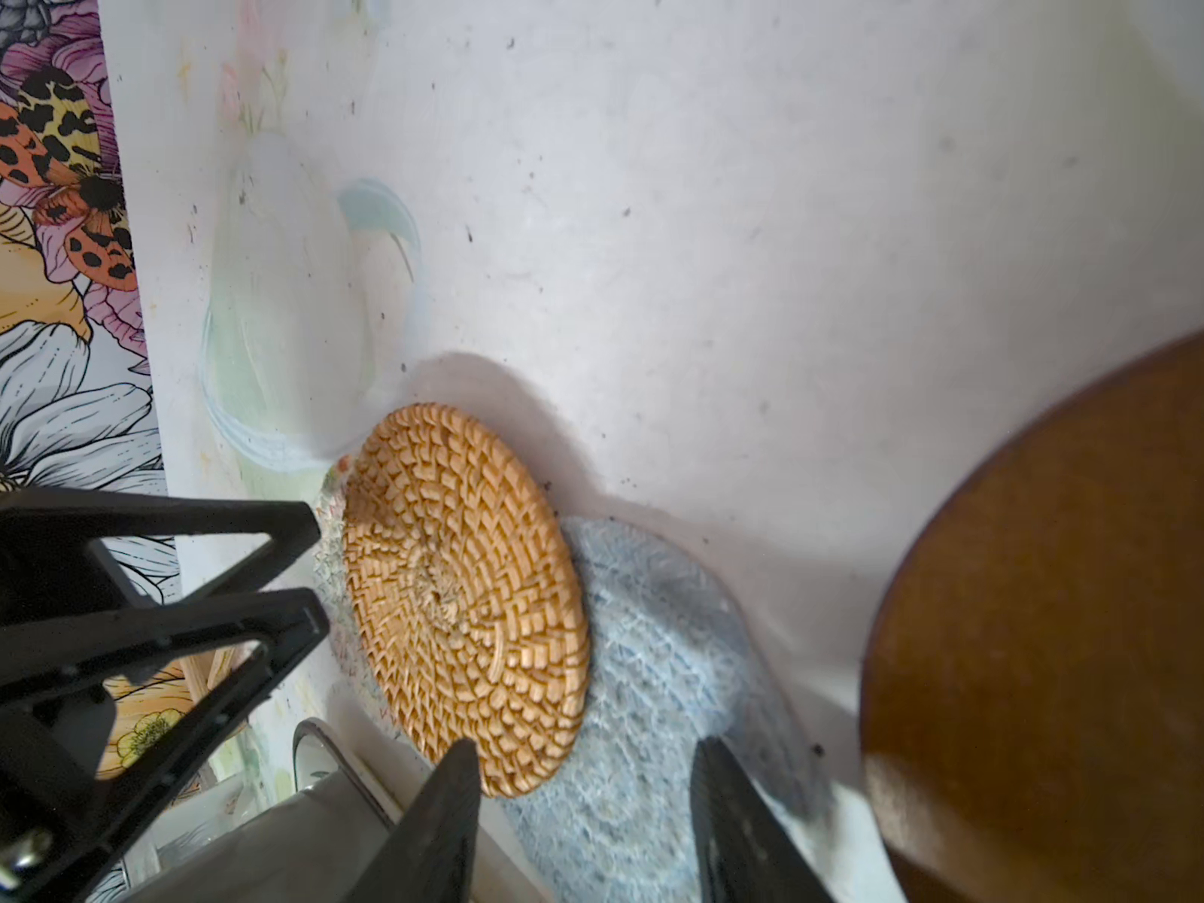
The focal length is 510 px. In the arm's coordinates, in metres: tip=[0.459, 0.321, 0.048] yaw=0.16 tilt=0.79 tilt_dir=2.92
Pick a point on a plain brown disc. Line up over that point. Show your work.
Plain brown disc: at (1093, 691)
Going straight down, the gripper lands at: (651, 707)
Gap right in the image ≈ 0.065 m
Gap up in the image ≈ 0.034 m
Image right, in the arm's axes = (cos(yaw), sin(yaw)) = (cos(0.16), sin(0.16)) = (0.987, 0.159)
Image up, in the arm's axes = (-sin(yaw), cos(yaw)) = (-0.159, 0.987)
Move = gap right × image right + gap up × image up = 0.065 × (0.987, 0.159) + 0.034 × (-0.159, 0.987) = (0.059, 0.044) m
Target = tip + move = (0.459, 0.321) + (0.059, 0.044) = (0.518, 0.365) m
Distance to move = √(0.059² + 0.044²) = 0.074 m
Lined up before the move (within 0.02 m)? 0.074 ≥ 0.02, so no
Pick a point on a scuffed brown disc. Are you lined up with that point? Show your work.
Scuffed brown disc: at (460, 569)
Going straight down, the gripper lands at: (651, 707)
Gap right in the image ≈ -0.059 m
Gap up in the image ≈ 0.017 m
Image right, in the arm's axes = (cos(yaw), sin(yaw)) = (cos(0.16), sin(0.16)) = (0.987, 0.159)
Image up, in the arm's axes = (-sin(yaw), cos(yaw)) = (-0.159, 0.987)
Move = gap right × image right + gap up × image up = -0.059 × (0.987, 0.159) + 0.017 × (-0.159, 0.987) = (-0.061, 0.007) m
Target = tip + move = (0.459, 0.321) + (-0.061, 0.007) = (0.398, 0.328) m
Distance to move = √((-0.061)² + 0.007²) = 0.061 m
Lined up (within 0.02 m)? 0.061 ≥ 0.02, so no
